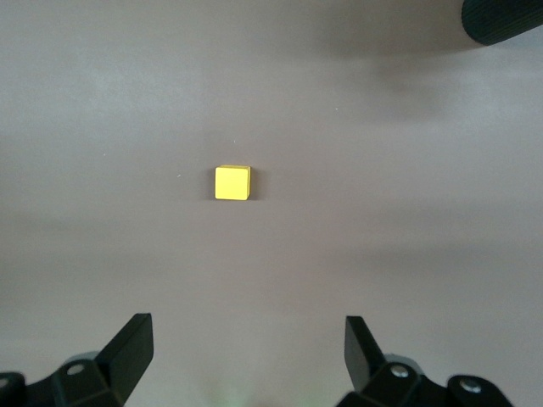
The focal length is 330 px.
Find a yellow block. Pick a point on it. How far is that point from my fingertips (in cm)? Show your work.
Where the fingertips would meet: at (252, 324), depth ≈ 16.4 cm
Yellow block: at (232, 178), depth ≈ 51.2 cm
Forward = object depth − fingertip depth = 51.2 − 16.4 = 34.8 cm
Right of the fingertips ≈ -5.3 cm
Down from the fingertips ≈ -10.1 cm
Distance = √(forward² + right² + down²) = √(34.8² + (-5.3)² + (-10.1)²) = 36.6 cm
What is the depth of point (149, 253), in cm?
59.2
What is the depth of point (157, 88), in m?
0.532
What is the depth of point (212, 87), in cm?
52.9
